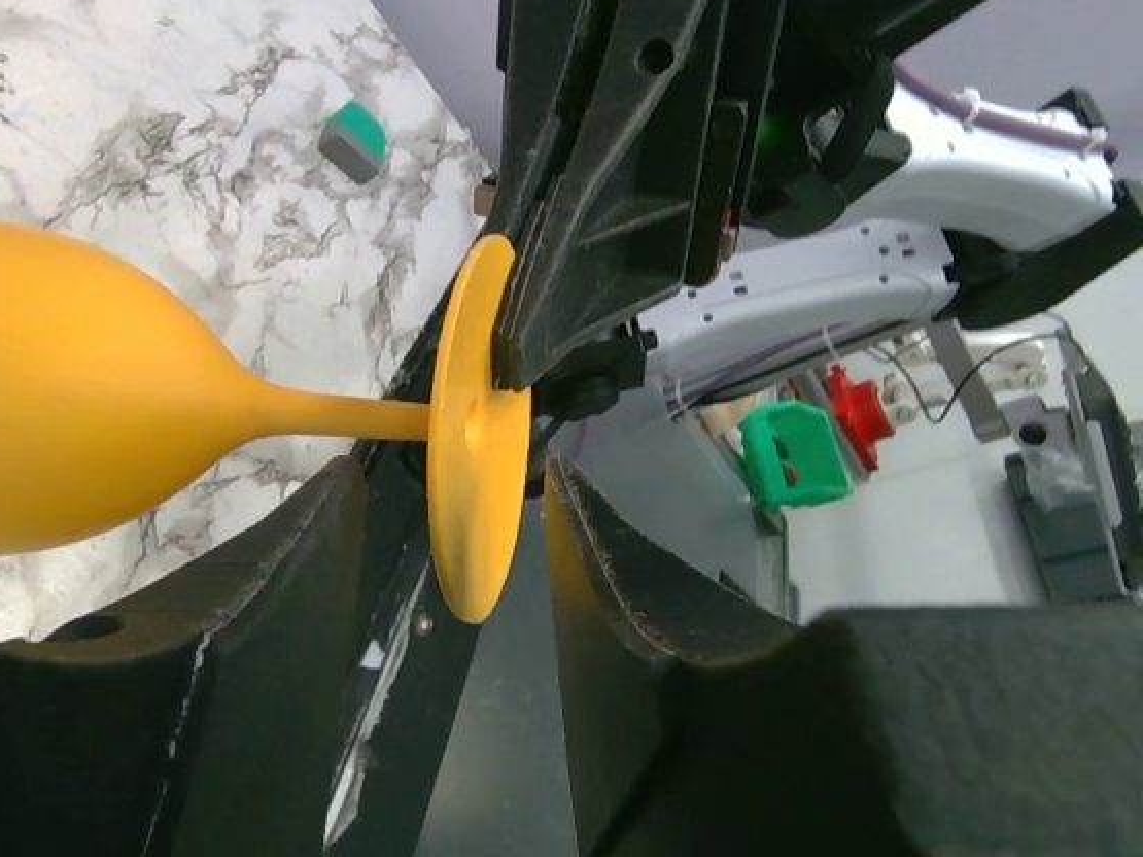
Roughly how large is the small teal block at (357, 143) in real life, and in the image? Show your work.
Physical size ≈ 4.8 cm
Opposite edges: (331, 117), (380, 167)
Apparent size = √((380 − 331)² + (167 − 117)²) = 70 px
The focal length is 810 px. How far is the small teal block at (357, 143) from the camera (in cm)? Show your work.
Depth = focal length × physical size / apparent size = 810 × 4.8 / 70 = 55.5 cm
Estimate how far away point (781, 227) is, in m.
0.33
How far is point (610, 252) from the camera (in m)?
0.21
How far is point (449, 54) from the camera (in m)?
0.76
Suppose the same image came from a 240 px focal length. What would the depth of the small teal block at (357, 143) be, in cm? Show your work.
Depth = focal length × physical size / apparent size = 240 × 4.8 / 70 = 16.5 cm
